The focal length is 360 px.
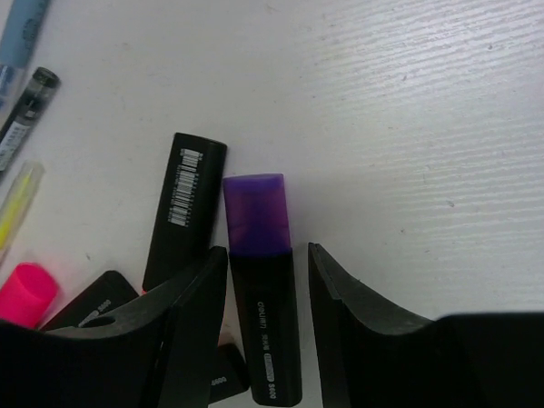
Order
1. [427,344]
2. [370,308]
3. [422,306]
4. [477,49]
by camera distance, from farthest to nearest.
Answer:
[422,306], [477,49], [370,308], [427,344]

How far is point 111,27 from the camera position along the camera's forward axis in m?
0.163

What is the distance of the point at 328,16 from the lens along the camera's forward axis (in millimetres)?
140

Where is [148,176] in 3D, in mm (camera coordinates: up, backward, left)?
(13, -170, 58)

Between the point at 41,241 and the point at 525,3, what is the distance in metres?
0.241

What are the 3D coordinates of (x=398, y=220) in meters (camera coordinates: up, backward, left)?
(-0.007, -0.147, -0.052)

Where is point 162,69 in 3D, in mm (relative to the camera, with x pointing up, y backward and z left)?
(60, -160, 49)

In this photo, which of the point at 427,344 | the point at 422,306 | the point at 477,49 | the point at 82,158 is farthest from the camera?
the point at 82,158

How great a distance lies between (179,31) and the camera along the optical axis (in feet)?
0.510

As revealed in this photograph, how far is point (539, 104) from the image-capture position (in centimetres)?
12.8

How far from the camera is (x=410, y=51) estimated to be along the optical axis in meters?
0.136

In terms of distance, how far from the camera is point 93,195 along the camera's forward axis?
0.179 meters

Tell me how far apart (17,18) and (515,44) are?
207mm

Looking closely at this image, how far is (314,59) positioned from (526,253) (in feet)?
0.373

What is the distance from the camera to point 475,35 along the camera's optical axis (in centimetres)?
13.0

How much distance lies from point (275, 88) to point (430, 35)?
62 mm

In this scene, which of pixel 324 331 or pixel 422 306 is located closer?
pixel 324 331

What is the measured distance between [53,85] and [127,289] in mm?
103

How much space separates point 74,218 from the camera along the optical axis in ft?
0.604

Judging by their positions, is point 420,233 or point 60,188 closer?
point 420,233

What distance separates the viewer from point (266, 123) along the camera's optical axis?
15.3cm

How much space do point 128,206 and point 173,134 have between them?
0.043m

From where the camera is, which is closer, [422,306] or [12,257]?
[422,306]
